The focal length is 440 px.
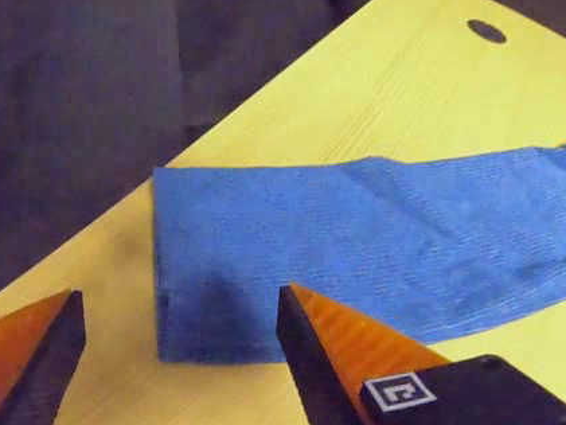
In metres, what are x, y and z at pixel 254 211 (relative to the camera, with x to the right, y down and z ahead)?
(-0.016, 0.000, 0.245)

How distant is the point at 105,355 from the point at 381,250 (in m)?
0.161

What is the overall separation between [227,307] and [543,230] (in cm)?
22.6

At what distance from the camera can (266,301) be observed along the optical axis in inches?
8.57

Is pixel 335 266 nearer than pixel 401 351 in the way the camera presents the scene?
No

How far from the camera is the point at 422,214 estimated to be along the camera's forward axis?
0.872 ft

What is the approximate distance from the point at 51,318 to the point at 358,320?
9.3 centimetres

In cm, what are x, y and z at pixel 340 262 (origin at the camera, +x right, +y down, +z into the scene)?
(3.3, 3.2, 23.9)

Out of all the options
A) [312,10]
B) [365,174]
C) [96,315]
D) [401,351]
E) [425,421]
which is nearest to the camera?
[425,421]

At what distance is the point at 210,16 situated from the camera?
552 millimetres

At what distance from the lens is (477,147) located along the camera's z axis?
327mm

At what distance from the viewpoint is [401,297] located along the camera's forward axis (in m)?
0.233

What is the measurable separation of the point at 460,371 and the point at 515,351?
0.596 ft

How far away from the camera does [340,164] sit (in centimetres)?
27.7

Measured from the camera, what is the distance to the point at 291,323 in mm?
139

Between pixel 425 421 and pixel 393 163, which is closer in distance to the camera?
pixel 425 421

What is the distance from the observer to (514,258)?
10.02 inches
